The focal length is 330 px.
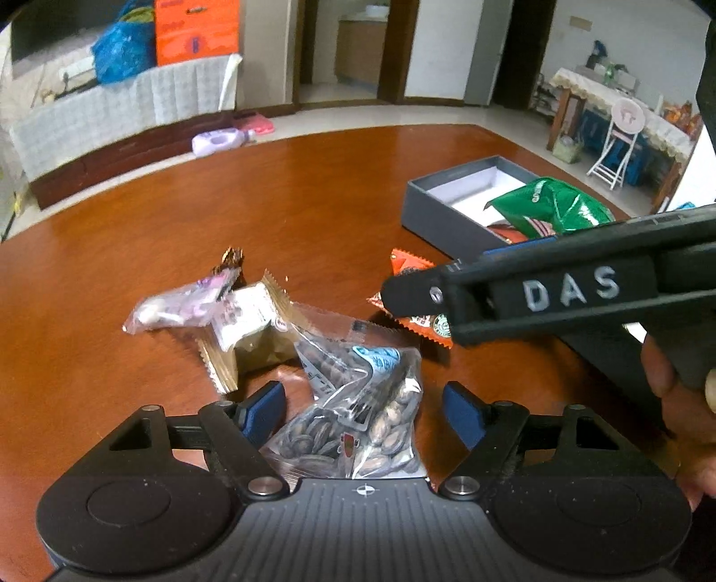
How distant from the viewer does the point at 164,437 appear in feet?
0.241

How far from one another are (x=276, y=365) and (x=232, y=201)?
18.4cm

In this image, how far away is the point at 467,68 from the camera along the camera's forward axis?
2.524m

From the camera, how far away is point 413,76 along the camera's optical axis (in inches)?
91.44

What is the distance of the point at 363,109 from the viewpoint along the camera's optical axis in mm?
2186

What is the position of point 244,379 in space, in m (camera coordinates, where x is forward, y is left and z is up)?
(0.165, 0.064, -0.038)

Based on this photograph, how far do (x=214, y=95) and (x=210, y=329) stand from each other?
168.6 cm

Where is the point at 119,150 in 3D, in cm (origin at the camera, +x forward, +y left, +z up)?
(117.7, 120.6, 77.0)

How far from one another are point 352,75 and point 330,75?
0.380 metres

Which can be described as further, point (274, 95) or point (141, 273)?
point (274, 95)

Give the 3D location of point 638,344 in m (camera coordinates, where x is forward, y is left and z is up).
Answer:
(0.160, -0.174, -0.023)

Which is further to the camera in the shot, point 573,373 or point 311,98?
point 311,98

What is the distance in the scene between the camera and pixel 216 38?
3.512 ft

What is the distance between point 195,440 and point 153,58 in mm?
1793

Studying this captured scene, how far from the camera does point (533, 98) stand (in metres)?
3.351

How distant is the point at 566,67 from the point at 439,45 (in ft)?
6.875

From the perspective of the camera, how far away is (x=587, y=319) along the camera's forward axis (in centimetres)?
6.7

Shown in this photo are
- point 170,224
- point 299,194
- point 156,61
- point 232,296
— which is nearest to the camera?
point 232,296

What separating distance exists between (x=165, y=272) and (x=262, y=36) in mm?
2105

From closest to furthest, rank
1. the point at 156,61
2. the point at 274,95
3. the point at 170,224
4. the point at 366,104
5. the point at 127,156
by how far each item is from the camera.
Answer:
1. the point at 170,224
2. the point at 156,61
3. the point at 127,156
4. the point at 274,95
5. the point at 366,104

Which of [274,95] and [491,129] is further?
[491,129]

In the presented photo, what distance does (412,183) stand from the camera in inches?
9.74

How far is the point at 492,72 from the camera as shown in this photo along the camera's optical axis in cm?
269.5
